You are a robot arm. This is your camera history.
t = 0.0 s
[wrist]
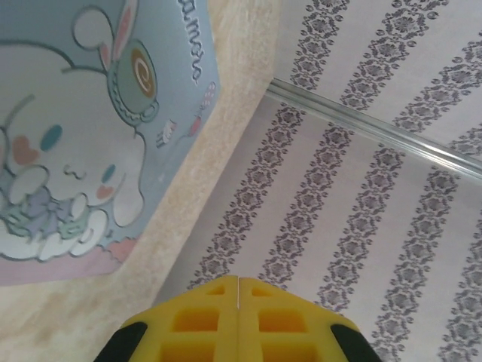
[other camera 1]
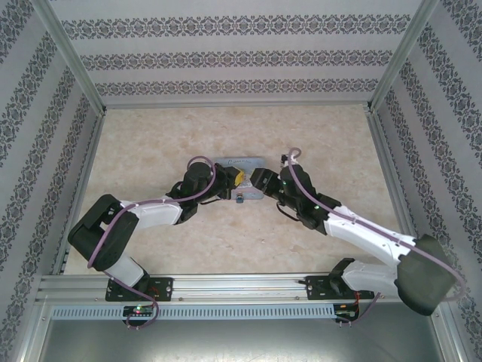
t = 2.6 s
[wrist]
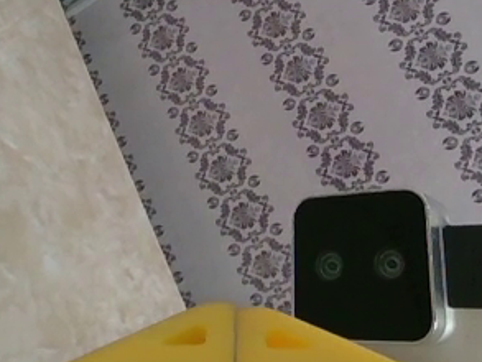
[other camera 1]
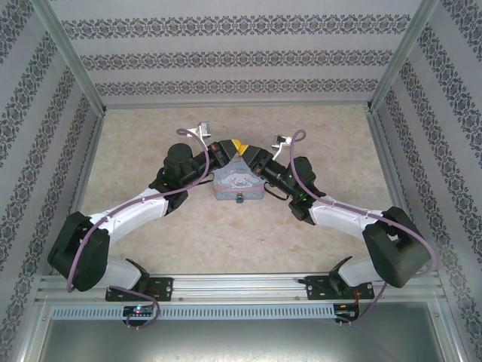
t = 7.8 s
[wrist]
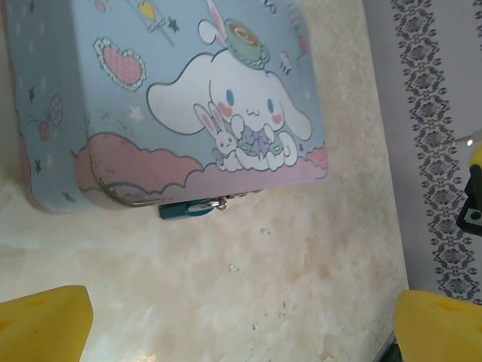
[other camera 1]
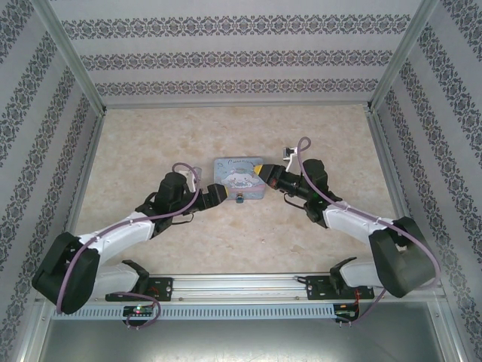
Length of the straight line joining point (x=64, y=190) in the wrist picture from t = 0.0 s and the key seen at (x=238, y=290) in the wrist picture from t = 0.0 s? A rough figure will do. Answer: 65 millimetres.
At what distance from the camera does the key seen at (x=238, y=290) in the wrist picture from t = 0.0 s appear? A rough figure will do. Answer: 80 millimetres.
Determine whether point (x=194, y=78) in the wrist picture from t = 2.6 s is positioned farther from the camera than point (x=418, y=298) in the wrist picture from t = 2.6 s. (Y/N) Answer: Y.
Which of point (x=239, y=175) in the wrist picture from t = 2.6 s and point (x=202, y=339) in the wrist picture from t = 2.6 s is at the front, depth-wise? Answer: Point (x=202, y=339) in the wrist picture from t = 2.6 s.
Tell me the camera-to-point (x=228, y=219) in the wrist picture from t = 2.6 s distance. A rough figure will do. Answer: 757 millimetres.
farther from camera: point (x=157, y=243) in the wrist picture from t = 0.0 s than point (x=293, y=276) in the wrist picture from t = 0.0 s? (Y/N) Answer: N.
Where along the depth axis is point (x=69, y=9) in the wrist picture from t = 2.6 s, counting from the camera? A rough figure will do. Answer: 810 millimetres.
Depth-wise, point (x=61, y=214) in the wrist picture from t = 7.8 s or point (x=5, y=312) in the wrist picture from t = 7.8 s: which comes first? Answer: Point (x=5, y=312) in the wrist picture from t = 7.8 s.
